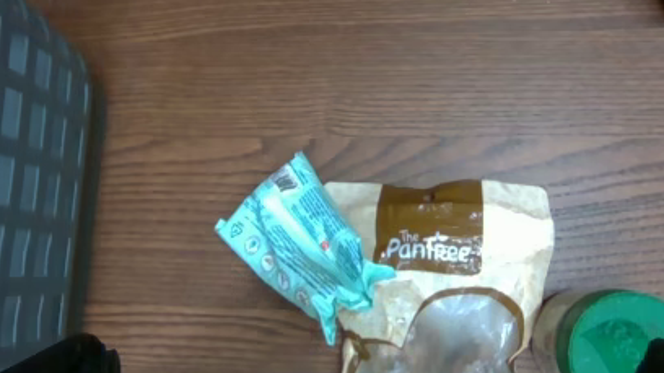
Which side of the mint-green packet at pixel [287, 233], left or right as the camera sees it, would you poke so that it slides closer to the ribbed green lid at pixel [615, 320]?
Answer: left
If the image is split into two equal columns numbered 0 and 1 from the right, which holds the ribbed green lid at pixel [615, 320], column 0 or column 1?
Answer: column 0
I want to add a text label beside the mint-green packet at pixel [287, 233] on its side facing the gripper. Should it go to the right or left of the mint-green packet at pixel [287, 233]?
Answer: right
